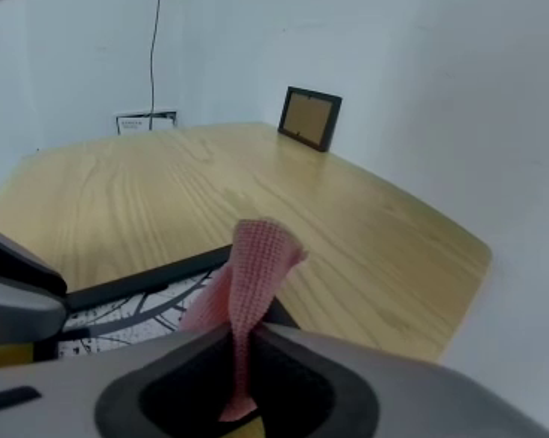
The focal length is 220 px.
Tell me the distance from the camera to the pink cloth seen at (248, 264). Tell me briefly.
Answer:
Approximately 103 millimeters.
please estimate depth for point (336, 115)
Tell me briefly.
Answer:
Estimated at 407 millimeters.
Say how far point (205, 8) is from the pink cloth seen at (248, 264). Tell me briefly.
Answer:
Roughly 1005 millimeters.
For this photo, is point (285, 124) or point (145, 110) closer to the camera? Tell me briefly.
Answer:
Point (285, 124) is in front.
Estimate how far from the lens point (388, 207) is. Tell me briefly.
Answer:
Estimated at 295 millimeters.
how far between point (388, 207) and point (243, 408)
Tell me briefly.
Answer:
Straight line: 284 millimeters.
